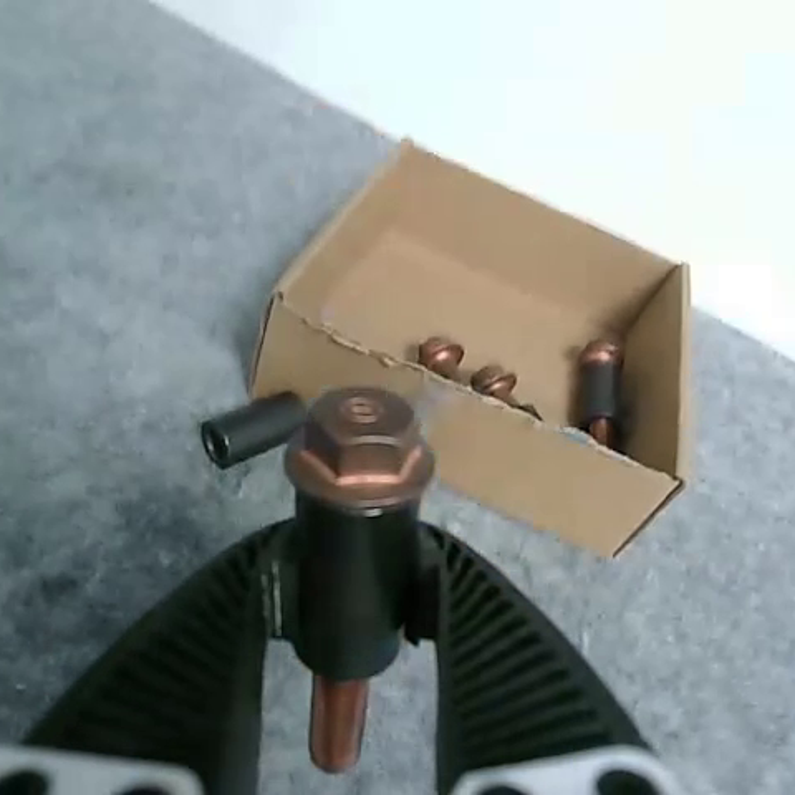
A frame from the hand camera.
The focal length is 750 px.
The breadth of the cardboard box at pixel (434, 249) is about 15 cm.
